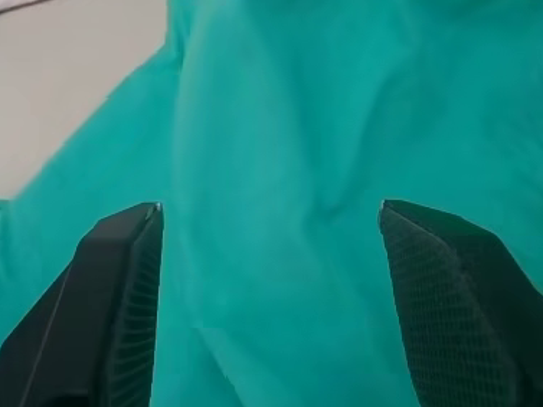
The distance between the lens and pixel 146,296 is 80 mm.
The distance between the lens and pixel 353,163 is 175 mm.
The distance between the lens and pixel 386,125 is 173 mm.
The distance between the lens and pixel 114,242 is 79 mm.
